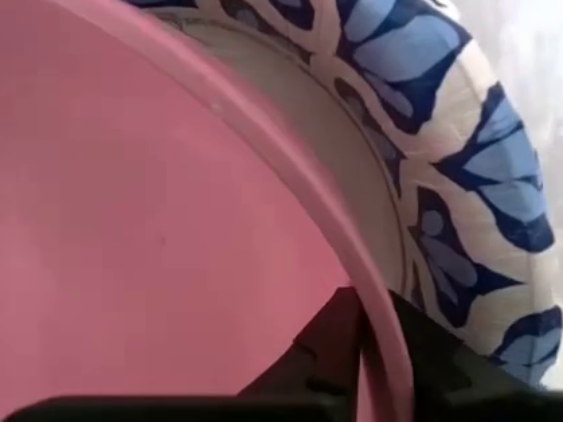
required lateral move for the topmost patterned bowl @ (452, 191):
right
